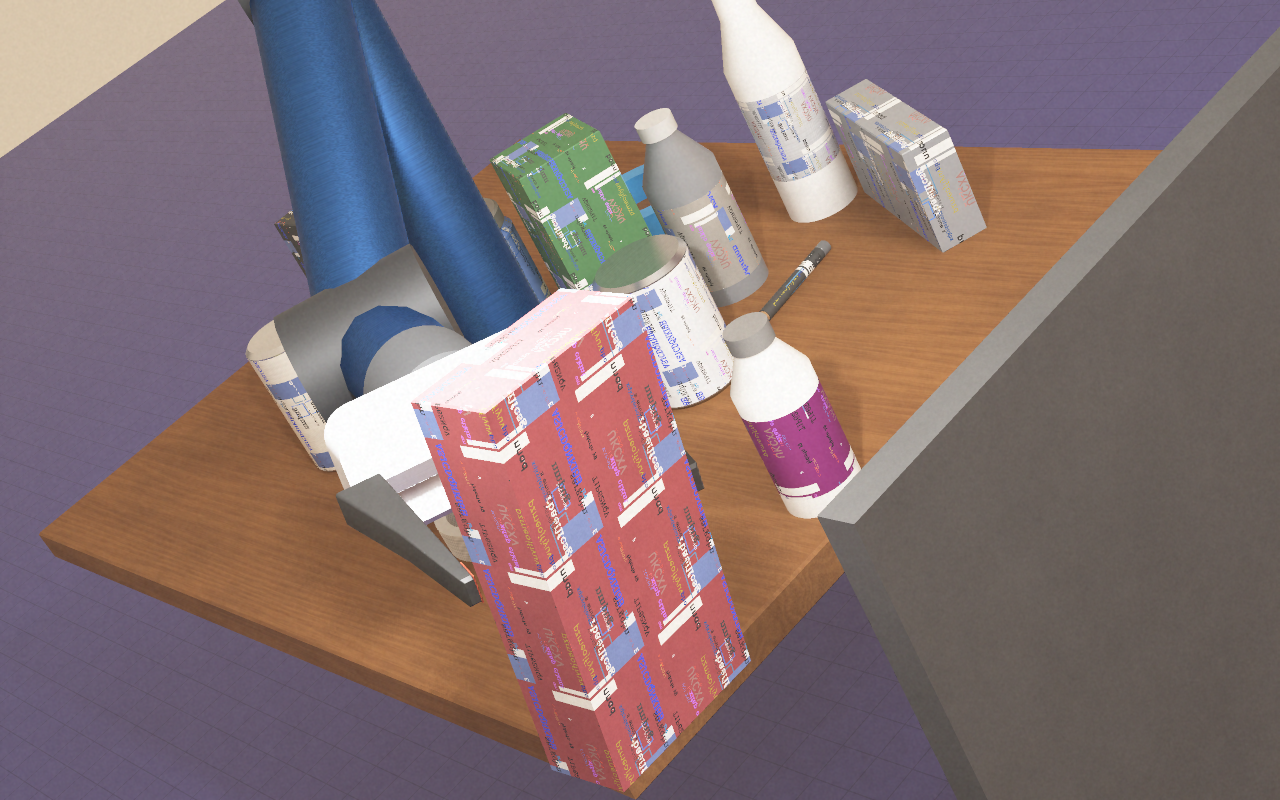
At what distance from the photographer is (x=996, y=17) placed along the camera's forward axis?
3364 millimetres

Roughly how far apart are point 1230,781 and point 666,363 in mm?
575

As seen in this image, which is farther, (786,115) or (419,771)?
(419,771)

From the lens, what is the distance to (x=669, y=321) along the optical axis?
4.534 ft

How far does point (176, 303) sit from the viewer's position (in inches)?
156.74

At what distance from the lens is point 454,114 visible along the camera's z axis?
13.756ft

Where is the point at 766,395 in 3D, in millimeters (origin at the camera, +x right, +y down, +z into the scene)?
(77, -3, 1194)

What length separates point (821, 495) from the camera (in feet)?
4.03

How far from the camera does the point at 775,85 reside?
4.990 feet

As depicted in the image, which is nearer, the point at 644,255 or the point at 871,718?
the point at 644,255

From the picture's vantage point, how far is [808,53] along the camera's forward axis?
3.60 m

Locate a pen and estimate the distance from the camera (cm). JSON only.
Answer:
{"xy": [796, 279], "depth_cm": 149.5}

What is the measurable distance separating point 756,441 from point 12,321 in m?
3.46

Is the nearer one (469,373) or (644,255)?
(469,373)

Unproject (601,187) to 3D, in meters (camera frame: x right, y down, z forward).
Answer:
(-0.028, -0.156, 1.437)

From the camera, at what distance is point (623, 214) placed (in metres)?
1.45

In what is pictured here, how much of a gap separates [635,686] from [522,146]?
30.59 inches

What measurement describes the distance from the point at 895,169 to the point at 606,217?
21.7 cm
